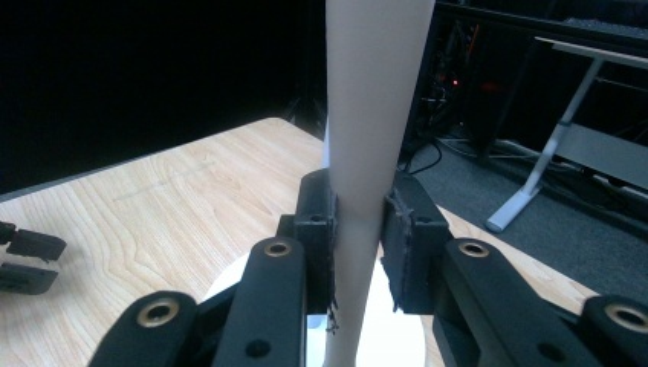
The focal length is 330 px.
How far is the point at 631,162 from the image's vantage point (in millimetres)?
1237

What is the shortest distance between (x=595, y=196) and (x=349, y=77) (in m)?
1.981

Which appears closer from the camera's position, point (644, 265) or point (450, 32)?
point (644, 265)

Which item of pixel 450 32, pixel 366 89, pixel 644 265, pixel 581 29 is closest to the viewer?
pixel 366 89

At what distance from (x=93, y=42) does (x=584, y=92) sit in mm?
1744

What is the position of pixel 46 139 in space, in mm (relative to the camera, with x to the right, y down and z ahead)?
(-941, -147, 1120)

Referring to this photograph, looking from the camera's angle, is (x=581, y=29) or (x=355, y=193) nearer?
(x=355, y=193)

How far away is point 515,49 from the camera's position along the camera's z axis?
1.477m

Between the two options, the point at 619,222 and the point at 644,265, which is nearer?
the point at 644,265

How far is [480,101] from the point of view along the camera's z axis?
1.822m

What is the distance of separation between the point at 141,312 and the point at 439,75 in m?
1.958

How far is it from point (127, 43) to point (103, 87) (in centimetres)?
17.7

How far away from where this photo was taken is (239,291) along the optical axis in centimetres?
5.9

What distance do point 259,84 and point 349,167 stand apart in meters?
1.585

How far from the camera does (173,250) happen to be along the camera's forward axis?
1.246 ft

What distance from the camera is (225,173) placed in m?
0.510

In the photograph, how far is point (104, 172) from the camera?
489mm

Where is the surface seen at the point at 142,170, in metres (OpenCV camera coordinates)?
(-0.272, -0.019, 0.498)

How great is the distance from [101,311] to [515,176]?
1.829 m

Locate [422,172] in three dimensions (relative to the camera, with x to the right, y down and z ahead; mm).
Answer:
(502, -56, 1685)

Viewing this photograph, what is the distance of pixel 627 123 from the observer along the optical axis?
141.4cm

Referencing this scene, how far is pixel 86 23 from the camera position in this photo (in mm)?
1043

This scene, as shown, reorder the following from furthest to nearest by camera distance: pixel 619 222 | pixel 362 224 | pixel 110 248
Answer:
1. pixel 619 222
2. pixel 110 248
3. pixel 362 224
